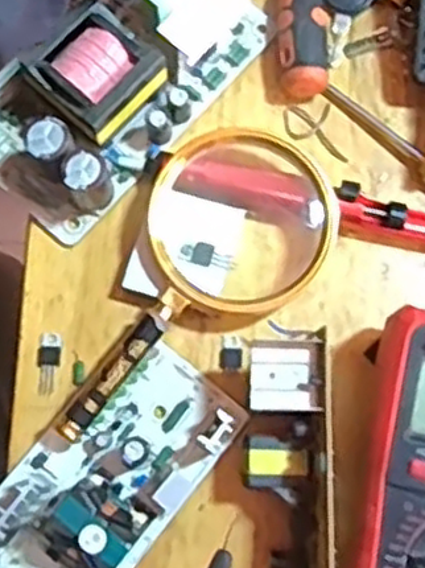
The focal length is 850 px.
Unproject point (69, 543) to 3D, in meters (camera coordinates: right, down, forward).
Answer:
(-0.060, 0.109, 0.371)

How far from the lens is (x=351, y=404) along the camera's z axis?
1.378 ft

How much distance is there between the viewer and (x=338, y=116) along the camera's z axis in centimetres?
45.0

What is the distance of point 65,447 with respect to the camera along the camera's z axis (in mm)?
414

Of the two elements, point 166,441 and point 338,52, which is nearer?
point 166,441

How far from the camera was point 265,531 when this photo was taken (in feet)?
1.350

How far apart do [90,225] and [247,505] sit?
158mm

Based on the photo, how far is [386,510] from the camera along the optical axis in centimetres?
37.2

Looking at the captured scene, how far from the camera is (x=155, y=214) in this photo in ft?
1.355

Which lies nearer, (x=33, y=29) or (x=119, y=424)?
(x=33, y=29)

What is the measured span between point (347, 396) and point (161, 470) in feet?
0.317

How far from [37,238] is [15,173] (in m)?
0.035

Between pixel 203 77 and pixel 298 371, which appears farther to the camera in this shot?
pixel 203 77

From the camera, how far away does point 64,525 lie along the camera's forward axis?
0.372 meters

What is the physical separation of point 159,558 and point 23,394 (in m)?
0.101

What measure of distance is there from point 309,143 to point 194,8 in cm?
9.3

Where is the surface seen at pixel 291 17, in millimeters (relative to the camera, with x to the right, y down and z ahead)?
(41, -139, 434)

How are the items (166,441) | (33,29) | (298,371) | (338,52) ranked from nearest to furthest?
(33,29) < (298,371) < (166,441) < (338,52)

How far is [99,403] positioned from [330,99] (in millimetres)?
196

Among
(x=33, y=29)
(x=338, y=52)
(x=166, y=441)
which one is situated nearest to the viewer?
(x=33, y=29)

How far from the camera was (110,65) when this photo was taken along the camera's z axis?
0.408m

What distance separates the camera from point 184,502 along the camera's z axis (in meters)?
0.411

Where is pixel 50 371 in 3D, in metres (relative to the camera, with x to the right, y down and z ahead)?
(-0.080, 0.043, 0.425)
